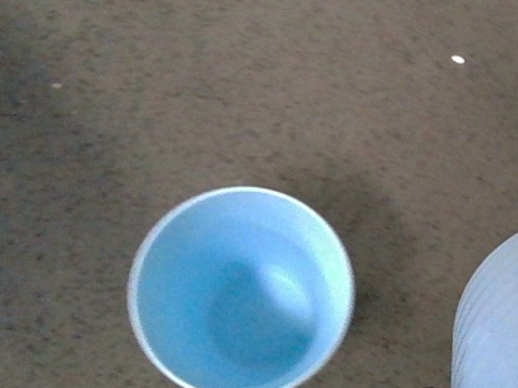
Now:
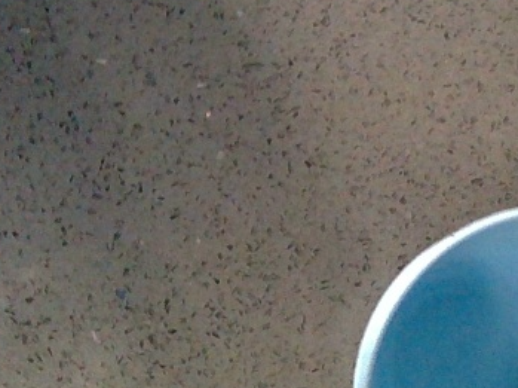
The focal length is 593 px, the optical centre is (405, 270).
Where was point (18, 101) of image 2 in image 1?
out of view
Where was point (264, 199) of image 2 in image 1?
[105, 235]
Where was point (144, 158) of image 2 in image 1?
[12, 220]
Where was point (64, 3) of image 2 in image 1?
out of view
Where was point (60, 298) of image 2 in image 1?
out of view
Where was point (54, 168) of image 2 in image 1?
out of view
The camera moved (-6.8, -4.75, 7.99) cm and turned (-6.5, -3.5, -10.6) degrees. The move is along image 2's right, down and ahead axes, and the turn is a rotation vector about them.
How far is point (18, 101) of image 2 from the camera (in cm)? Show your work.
Same point in image 1: out of view, so can't triangulate
Estimated depth ≈ 18.5 cm
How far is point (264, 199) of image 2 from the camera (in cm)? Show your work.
Same point in image 1: (105, 235)
Lens distortion: small
Corrected for the turn = (105, 235) rotated by (6.5, 3.5, 10.6) degrees = (162, 118)
Shift in x = 162 − 264 = -102 px
Pixels from centre = 162 − 405 = -243 px
Depth = (focal length × move right − pixels from centre × move ahead) ÷ shift = (593 × (-6.8) − (-243) × 7.99) ÷ (-102) = (-4032.4 − (-1941.57)) ÷ (-102) = -2090.83 ÷ (-102) = 20.5 cm
